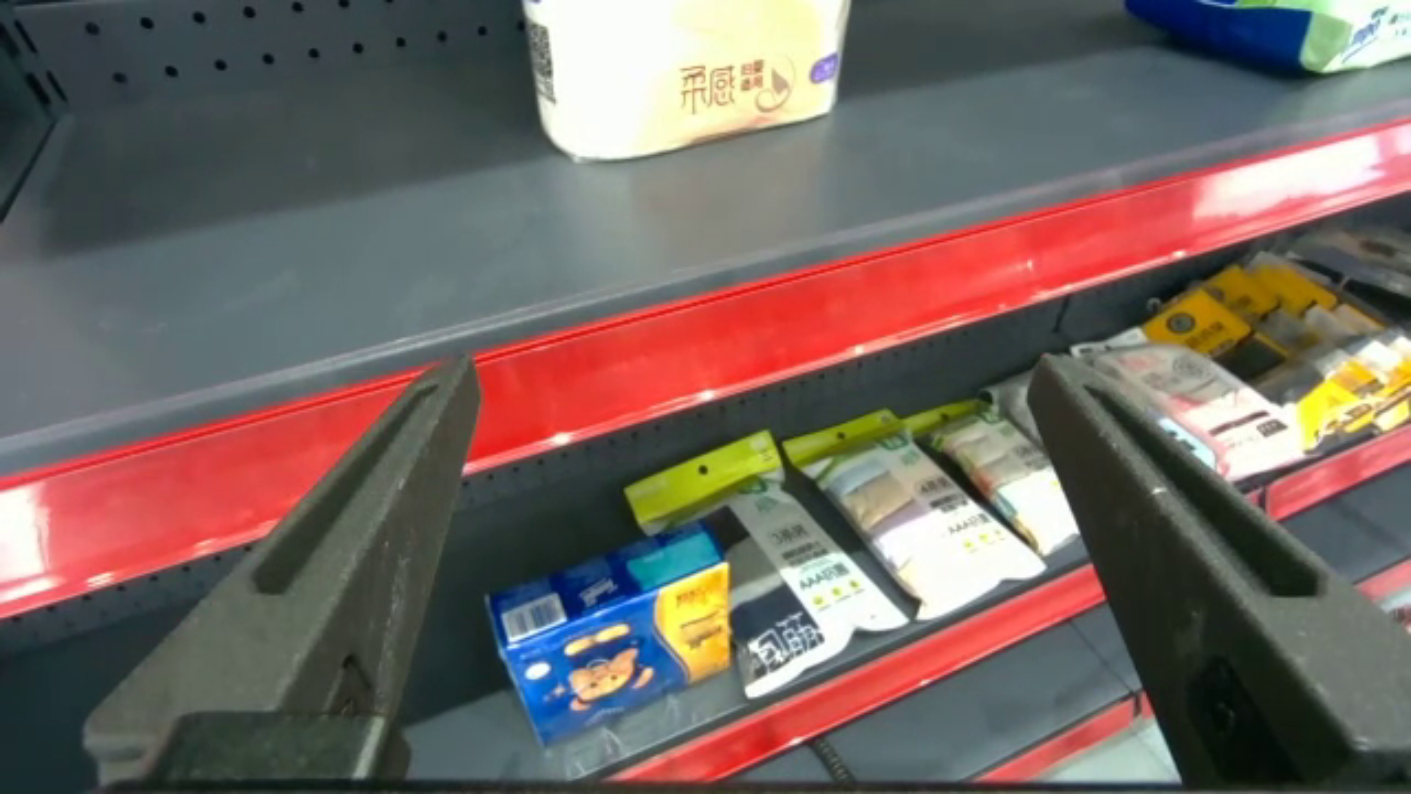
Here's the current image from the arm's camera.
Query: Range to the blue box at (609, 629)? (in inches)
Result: 19.2 in
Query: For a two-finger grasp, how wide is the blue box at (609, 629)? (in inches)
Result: 6.3 in
